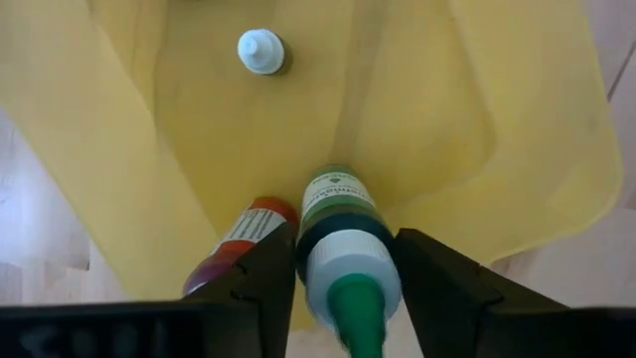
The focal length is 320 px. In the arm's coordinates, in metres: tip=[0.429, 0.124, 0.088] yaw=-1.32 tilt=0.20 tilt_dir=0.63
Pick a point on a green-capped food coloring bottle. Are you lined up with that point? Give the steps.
Green-capped food coloring bottle: pixel (344, 244)
Going straight down, the gripper lands at: (350, 238)
Gap right in the picture ≈ -0.002 m
Gap up in the picture ≈ 0.005 m
Picture right, in the arm's axes = (cos(yaw), sin(yaw)) = (cos(-1.32), sin(-1.32)) = (0.248, -0.969)
Picture up, in the arm's axes = (-sin(yaw), cos(yaw)) = (0.969, 0.248)
Move = gap right × picture right + gap up × picture up = -0.002 × (0.248, -0.969) + 0.005 × (0.969, 0.248) = (0.004, 0.003) m
Goal = tip + move = (0.429, 0.124) + (0.004, 0.003) = (0.433, 0.127) m
Distance to move = √(0.004² + 0.003²) = 0.005 m
Lined up (within 0.02 m)? 0.005 < 0.02, so yes
